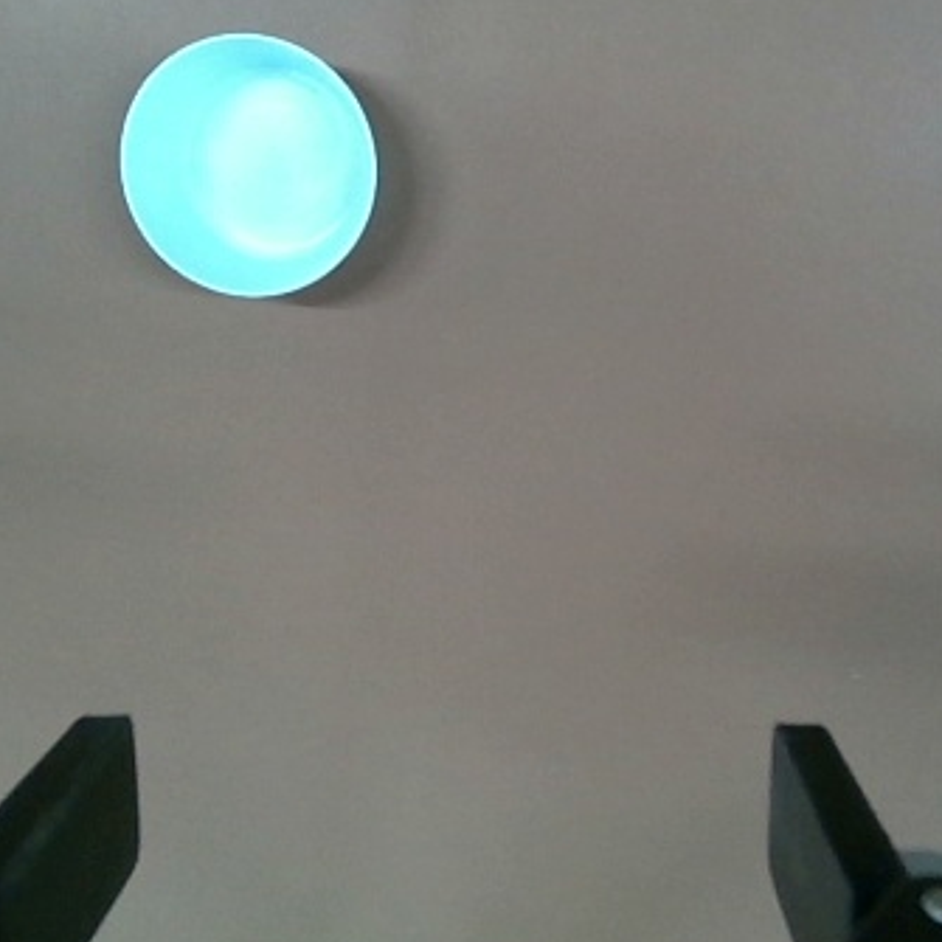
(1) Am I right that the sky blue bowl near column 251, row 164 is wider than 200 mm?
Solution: No.
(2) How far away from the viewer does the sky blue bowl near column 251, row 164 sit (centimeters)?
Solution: That's 53.5 cm.
